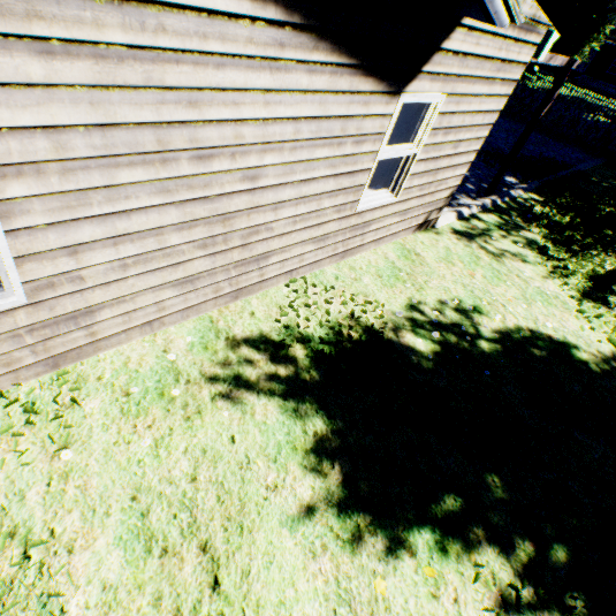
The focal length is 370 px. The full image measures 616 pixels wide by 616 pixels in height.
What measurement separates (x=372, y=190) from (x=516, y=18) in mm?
4683

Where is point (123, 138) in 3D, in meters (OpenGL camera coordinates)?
(-1.30, 1.19, -2.46)

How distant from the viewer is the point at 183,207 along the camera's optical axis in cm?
320

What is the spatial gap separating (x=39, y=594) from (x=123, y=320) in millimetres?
2114

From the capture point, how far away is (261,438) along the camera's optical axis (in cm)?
360

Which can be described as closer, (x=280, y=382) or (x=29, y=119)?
(x=29, y=119)

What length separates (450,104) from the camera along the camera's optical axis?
5.00 metres

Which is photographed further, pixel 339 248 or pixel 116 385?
pixel 339 248

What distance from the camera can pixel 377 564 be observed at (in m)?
3.15

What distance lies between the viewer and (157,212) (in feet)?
10.0

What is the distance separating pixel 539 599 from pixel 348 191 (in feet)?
14.5

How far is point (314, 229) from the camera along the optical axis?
4.85m

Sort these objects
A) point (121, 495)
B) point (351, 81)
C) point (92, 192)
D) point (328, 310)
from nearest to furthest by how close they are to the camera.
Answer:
point (92, 192), point (121, 495), point (351, 81), point (328, 310)

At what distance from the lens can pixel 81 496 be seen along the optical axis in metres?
2.89

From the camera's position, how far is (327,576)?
2.99 m

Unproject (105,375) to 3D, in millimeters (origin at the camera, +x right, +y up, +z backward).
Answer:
(-2005, -660, -3600)

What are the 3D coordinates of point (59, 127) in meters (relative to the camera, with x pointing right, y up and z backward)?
(-1.55, 1.13, -2.16)

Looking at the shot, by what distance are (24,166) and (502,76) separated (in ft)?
20.6

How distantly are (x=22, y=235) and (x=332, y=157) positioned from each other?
9.97 feet

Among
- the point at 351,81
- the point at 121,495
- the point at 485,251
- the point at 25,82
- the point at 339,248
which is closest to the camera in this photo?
the point at 25,82

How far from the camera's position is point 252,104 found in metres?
2.96

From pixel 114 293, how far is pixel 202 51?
84.8 inches

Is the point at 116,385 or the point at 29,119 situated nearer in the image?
the point at 29,119
